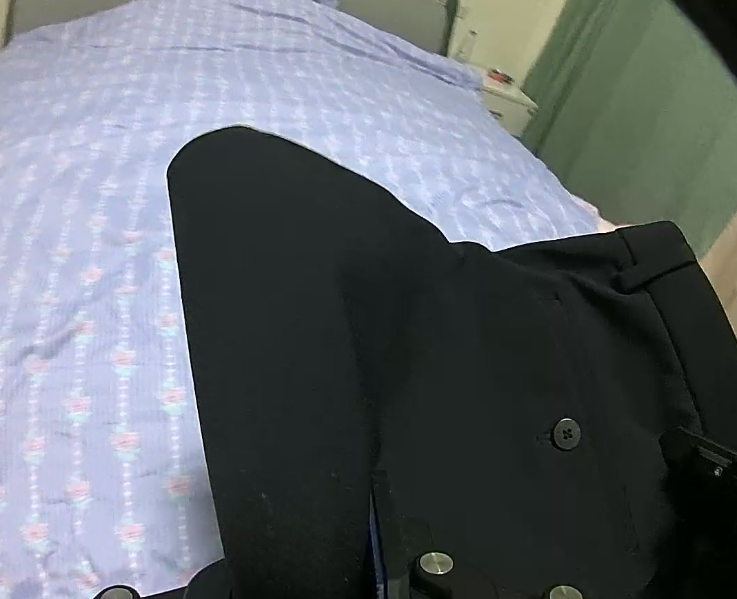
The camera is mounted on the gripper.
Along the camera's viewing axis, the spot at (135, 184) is 0.51 meters out.
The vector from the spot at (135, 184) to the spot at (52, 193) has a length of 0.13 meters.
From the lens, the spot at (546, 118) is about 1.86 meters away.
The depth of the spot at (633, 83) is 1.36 meters.
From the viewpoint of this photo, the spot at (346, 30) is 1.22 meters away.
